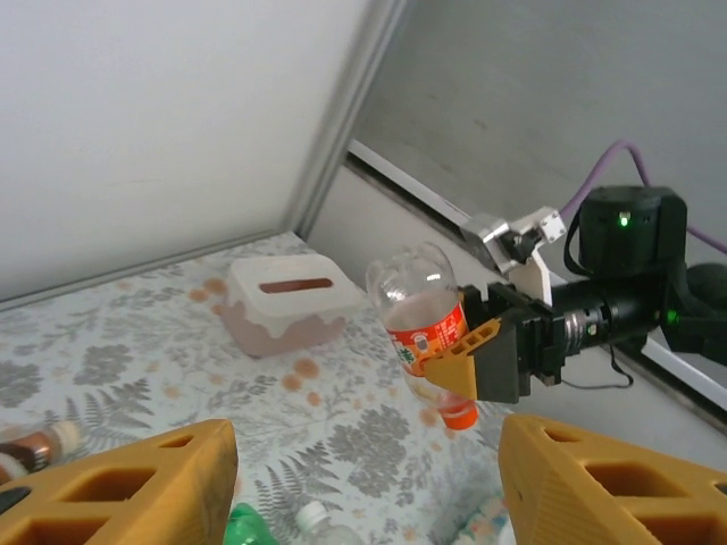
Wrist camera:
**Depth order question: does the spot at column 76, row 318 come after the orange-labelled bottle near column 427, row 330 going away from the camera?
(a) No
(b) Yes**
b

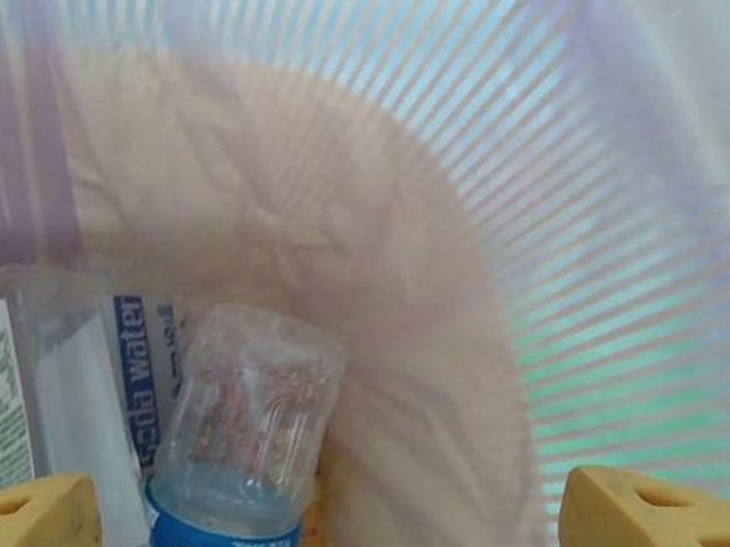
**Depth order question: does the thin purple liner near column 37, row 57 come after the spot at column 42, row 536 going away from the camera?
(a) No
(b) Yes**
b

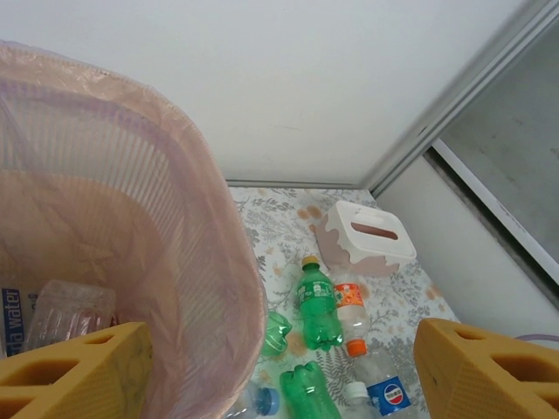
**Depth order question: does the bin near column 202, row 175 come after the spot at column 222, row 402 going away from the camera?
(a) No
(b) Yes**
b

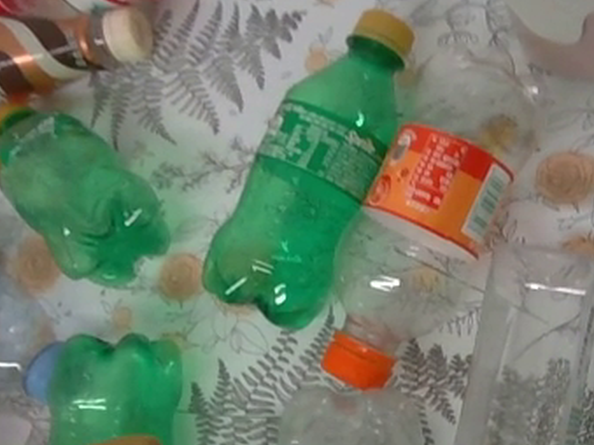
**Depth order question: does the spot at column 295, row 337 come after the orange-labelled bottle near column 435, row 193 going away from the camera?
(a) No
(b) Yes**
b

